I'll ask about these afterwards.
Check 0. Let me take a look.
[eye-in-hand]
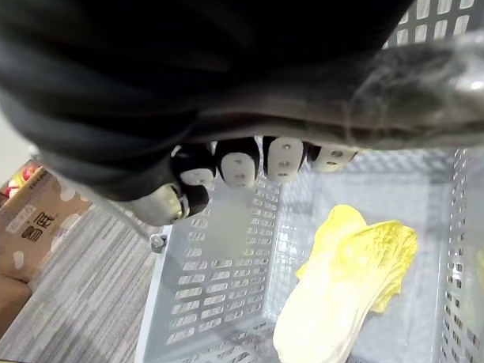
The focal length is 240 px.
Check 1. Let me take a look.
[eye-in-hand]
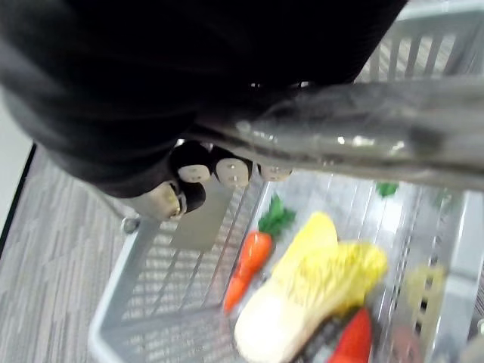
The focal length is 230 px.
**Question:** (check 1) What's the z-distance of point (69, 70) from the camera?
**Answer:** 4.5 centimeters

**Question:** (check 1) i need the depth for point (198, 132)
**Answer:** 8.0 centimeters

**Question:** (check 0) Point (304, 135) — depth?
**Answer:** 6.8 centimeters

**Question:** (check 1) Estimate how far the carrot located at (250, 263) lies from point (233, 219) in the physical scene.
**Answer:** 6.7 centimeters

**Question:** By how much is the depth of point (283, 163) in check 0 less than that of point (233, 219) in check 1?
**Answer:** 24.2 centimeters

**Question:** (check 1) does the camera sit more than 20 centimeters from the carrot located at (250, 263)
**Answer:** yes

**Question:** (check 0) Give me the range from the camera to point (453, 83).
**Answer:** 4.6 centimeters

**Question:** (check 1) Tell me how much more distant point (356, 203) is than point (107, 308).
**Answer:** 8.5 centimeters

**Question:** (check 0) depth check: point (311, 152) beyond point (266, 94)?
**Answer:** yes

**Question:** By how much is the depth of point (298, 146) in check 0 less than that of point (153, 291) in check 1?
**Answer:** 17.0 centimeters

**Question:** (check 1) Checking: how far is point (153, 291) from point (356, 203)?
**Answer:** 27.5 centimeters

